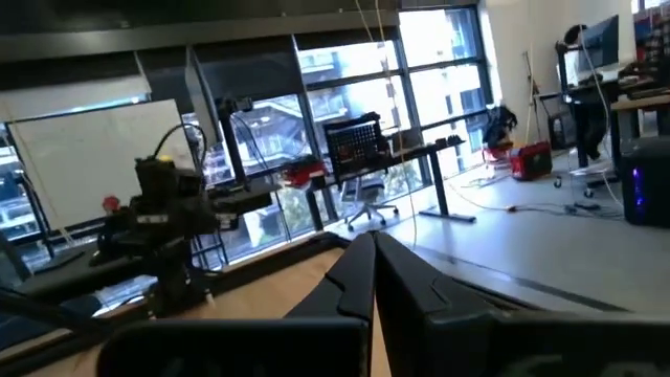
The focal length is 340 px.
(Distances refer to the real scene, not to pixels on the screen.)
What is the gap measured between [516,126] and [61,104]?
16.905 ft

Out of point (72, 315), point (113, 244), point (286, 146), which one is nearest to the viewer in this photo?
point (72, 315)

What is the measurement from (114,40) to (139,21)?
27.6 cm

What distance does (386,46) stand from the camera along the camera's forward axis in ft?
14.156

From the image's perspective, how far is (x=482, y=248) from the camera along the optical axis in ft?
8.729

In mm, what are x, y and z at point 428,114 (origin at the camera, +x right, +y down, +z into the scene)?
(1191, -1026, 4635)

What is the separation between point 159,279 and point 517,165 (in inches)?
167.08

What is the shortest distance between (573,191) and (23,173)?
4.810 metres

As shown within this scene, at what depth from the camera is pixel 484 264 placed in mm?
2408

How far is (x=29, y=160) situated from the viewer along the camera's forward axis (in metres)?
2.589

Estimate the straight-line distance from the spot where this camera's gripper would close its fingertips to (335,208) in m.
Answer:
3.830

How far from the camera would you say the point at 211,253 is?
3.260m

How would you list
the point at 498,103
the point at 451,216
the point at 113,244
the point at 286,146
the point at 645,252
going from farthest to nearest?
the point at 498,103
the point at 286,146
the point at 451,216
the point at 645,252
the point at 113,244

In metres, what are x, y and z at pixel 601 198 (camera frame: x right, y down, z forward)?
(2.298, 0.075, 2.975)

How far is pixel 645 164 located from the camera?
2279mm

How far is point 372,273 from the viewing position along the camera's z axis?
76mm

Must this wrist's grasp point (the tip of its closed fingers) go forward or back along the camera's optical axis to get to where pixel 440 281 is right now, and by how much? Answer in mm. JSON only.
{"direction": "back", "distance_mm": 38}

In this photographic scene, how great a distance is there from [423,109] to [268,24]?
2.241 meters

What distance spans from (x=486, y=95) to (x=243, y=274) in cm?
510.2

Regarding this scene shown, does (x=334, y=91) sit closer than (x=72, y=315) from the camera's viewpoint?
No

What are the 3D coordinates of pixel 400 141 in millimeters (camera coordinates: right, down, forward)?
(513, -418, 2961)

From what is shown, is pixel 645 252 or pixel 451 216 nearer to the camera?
pixel 645 252

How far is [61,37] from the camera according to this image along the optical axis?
2.664m

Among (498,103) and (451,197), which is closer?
(451,197)

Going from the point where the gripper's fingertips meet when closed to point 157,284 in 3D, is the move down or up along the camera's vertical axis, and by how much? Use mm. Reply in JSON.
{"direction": "down", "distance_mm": 177}

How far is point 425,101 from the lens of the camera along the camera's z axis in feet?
15.104

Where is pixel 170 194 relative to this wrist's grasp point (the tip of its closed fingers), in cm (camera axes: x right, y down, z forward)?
(-30.8, -1.1, 47.8)
